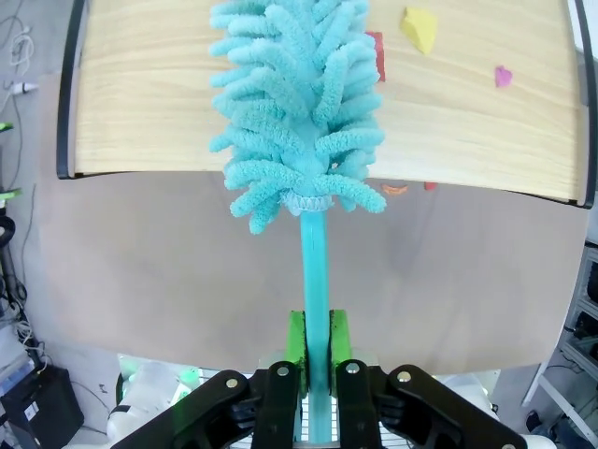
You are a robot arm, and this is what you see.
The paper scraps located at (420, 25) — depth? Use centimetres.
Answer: 18.6 centimetres
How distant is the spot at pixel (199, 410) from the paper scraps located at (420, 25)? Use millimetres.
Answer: 242 millimetres
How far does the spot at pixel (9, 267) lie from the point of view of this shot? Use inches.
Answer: 60.4 inches
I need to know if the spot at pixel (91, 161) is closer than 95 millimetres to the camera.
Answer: no
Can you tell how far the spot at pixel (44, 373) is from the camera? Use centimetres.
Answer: 157.7 centimetres
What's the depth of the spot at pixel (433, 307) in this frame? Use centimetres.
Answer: 59.2 centimetres
